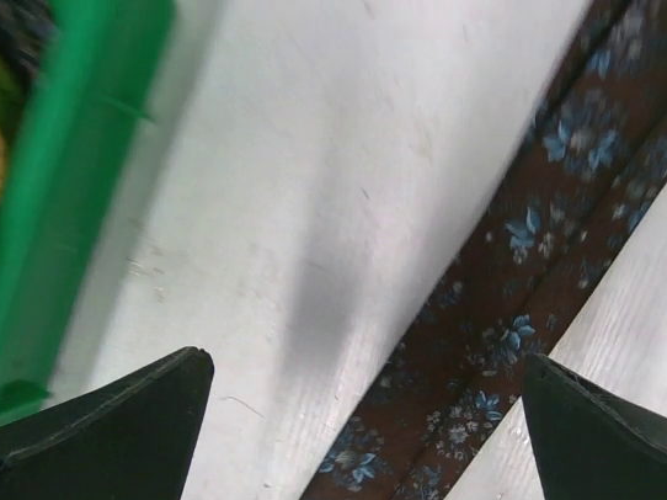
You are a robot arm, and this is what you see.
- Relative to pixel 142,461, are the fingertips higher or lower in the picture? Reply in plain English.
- In the picture, the fingertips appear higher than pixel 142,461.
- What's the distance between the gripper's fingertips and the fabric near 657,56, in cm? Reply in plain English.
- The separation between the fingertips and the fabric near 657,56 measures 16 cm.
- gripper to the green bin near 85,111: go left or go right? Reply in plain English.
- To line up with the green bin near 85,111, the gripper must shift left.
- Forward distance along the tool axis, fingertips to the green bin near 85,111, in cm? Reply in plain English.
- Projected onto the approach axis, the distance from the fingertips to the green bin near 85,111 comes to 8 cm.
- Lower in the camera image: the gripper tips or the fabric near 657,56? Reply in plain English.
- The gripper tips are lower in the camera image.
